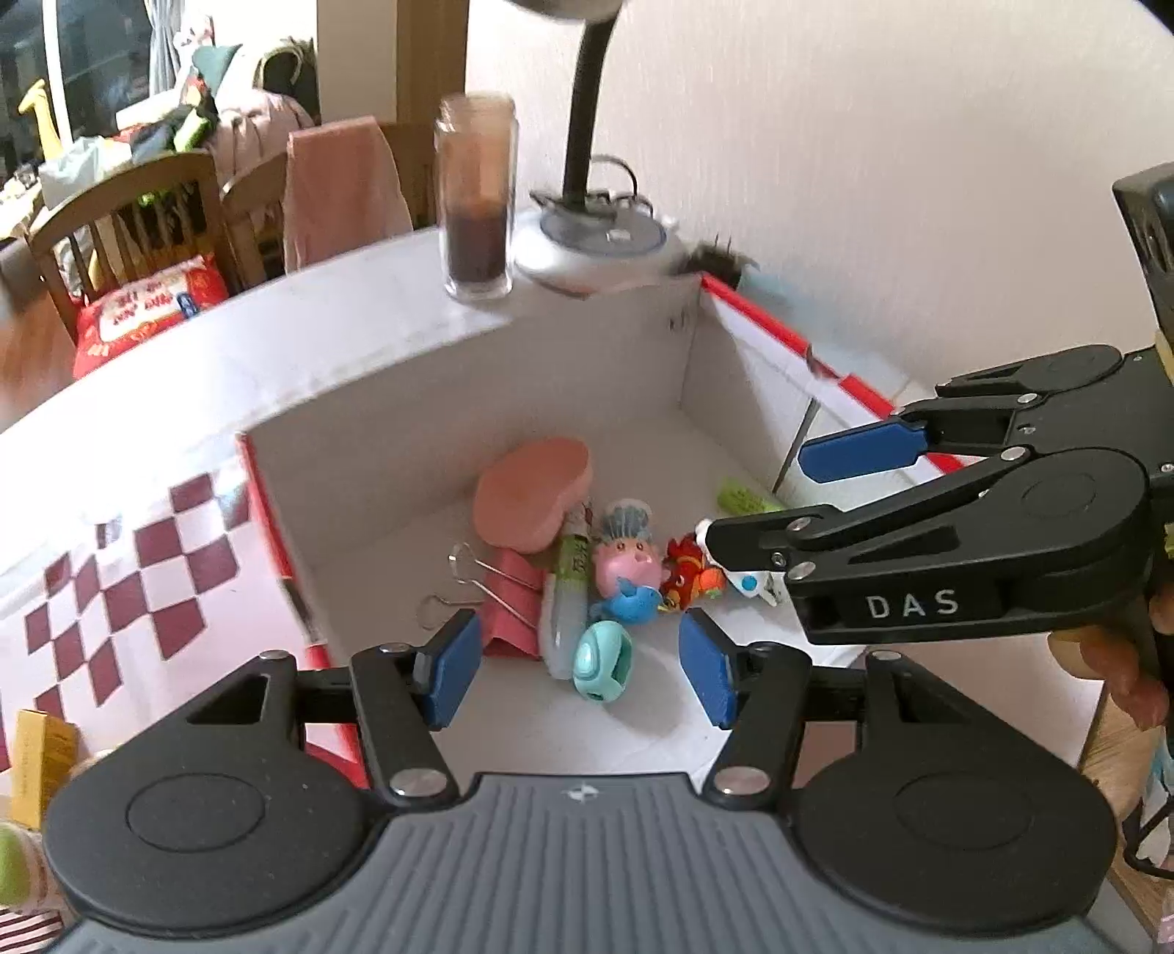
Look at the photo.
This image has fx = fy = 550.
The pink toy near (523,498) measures 7cm across.
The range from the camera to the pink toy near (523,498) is 29cm.
